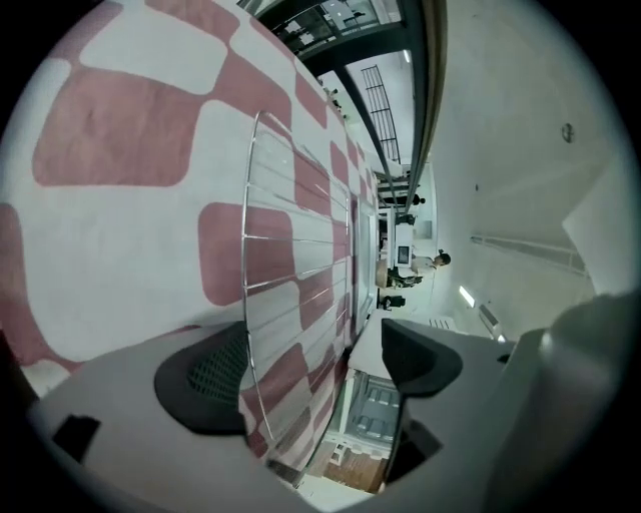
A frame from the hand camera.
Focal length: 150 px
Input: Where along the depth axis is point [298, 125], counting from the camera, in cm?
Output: 14.2 centimetres.
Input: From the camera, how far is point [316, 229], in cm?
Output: 18.5 centimetres.
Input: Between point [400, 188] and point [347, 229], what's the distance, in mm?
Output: 1485 millimetres.
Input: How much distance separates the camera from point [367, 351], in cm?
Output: 29.0 centimetres.
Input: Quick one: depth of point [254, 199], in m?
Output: 0.104 metres.
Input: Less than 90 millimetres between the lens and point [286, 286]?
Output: No.
